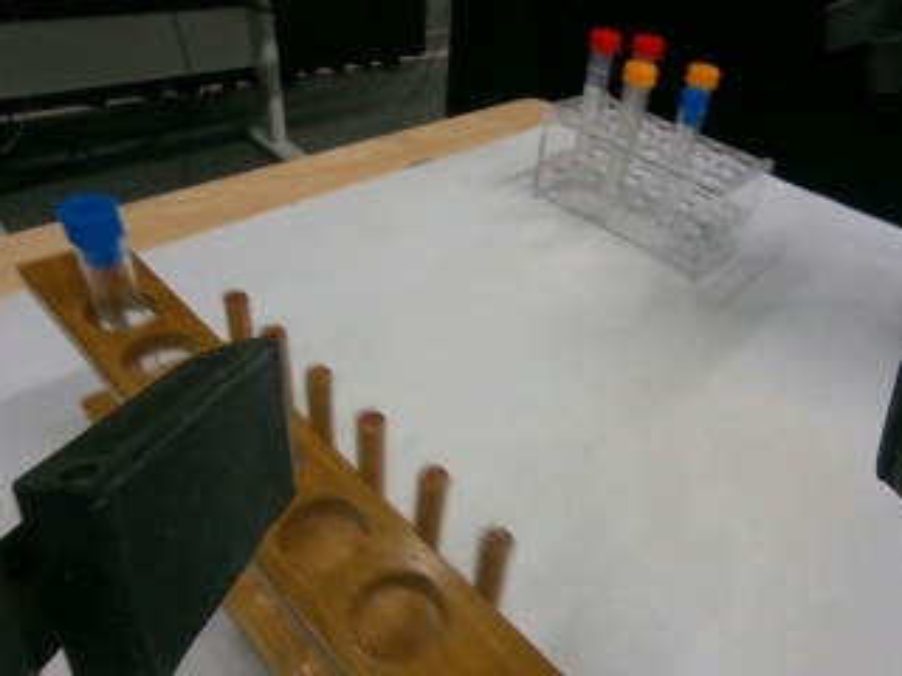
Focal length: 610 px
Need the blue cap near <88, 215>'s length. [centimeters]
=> 2.1
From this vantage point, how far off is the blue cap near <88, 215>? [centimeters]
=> 18.9
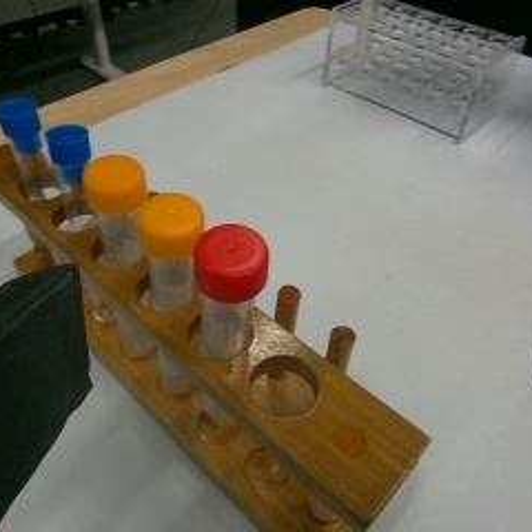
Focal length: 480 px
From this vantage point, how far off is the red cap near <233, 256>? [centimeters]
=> 13.6
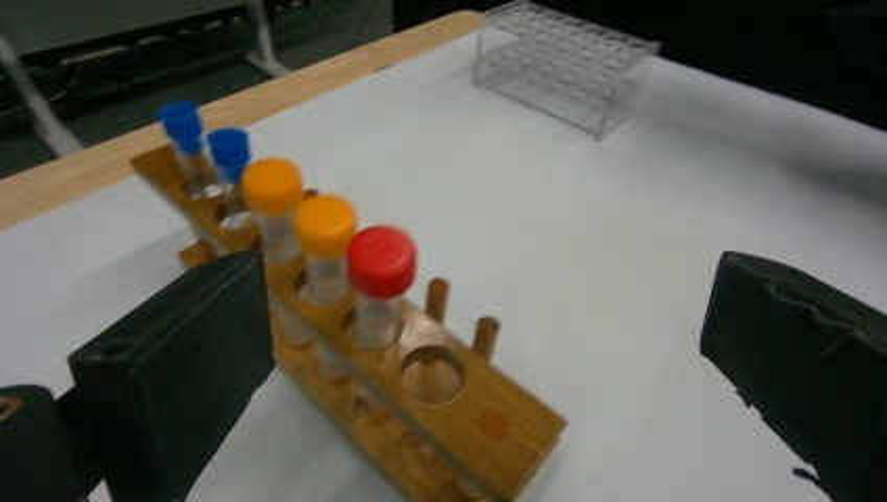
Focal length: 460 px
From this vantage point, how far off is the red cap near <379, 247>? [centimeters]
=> 13.9
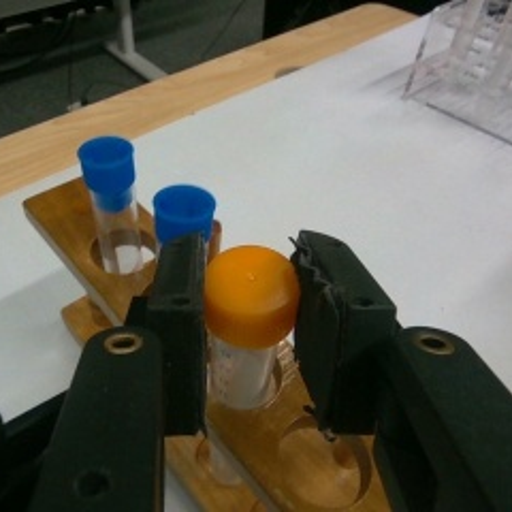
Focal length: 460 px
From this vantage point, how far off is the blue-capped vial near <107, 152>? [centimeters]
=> 13.6
